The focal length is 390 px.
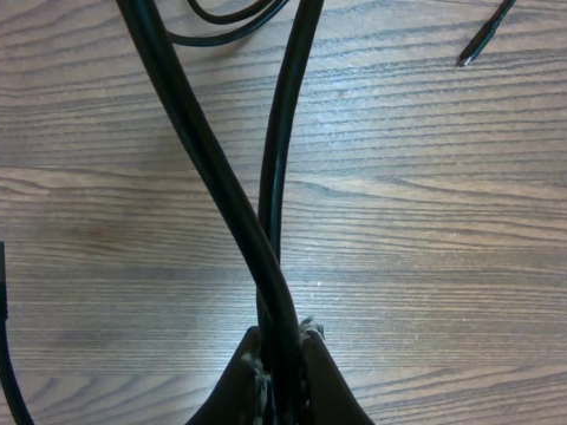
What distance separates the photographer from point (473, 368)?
1.079 ft

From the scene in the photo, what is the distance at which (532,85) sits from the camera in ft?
0.901

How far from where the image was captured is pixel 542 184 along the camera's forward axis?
294mm

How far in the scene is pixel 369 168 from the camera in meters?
0.280

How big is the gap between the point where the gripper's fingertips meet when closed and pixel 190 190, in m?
0.196

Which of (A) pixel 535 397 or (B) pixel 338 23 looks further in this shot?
(A) pixel 535 397

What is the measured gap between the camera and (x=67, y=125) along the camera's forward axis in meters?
0.256

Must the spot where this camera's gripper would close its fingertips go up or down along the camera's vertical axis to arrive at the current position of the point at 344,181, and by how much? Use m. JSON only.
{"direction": "up", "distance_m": 0.057}

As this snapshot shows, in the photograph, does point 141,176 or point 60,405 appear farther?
point 60,405

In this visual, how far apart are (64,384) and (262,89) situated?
0.272 metres

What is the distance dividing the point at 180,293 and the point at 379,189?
0.168 metres

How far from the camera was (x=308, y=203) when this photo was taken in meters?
0.282

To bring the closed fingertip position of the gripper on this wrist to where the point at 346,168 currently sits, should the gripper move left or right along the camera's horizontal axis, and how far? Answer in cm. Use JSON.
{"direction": "right", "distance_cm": 4.5}

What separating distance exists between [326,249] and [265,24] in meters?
0.163

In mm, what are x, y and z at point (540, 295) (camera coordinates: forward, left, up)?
(317, -217, -70)

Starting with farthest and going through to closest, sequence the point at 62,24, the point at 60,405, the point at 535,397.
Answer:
the point at 535,397, the point at 60,405, the point at 62,24

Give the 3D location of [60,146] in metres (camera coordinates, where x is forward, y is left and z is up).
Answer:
(0.259, 0.150, 0.044)

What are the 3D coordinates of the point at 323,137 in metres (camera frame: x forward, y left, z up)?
(0.272, -0.028, 0.053)

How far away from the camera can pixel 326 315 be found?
305 mm

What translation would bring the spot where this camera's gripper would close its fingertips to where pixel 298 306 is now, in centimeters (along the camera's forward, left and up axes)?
(20.5, -1.1, -4.0)

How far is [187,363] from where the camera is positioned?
0.999ft

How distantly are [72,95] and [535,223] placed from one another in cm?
35.4

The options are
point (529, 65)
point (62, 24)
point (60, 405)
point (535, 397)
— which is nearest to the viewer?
point (62, 24)

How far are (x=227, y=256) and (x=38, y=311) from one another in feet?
0.476

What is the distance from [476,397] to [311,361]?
33.9 cm

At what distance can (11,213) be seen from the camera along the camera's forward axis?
26.6 centimetres

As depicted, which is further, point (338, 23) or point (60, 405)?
point (60, 405)
